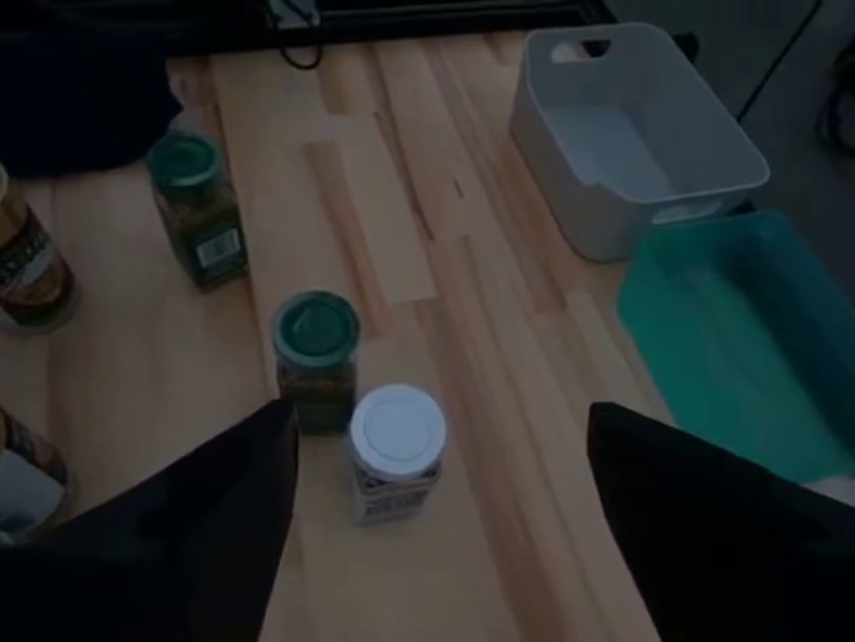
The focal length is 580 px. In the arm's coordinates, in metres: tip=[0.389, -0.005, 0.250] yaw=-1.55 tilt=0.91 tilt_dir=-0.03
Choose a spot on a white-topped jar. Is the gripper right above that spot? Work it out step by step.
White-topped jar: pixel (399, 418)
Spot straight below the gripper: (386, 591)
Error right in the image ≈ 0.001 m
Error up in the image ≈ 0.063 m
Image right, in the arm's axes = (cos(yaw), sin(yaw)) = (cos(-1.55), sin(-1.55)) = (0.021, -1.000)
Image up, in the arm's axes = (-sin(yaw), cos(yaw)) = (1.000, 0.021)
Move = error right * image right + error up * image up = 0.001 * (0.021, -1.000) + 0.063 * (1.000, 0.021) = (0.063, 0.000) m
New position = tip + move = (0.389, -0.005) + (0.063, 0.000) = (0.452, -0.005) m
Length of the move = sqrt(0.063^2 + 0.000^2) = 0.063 m
Lined up (within 0.02 m)? 0.063 >= 0.02, so no
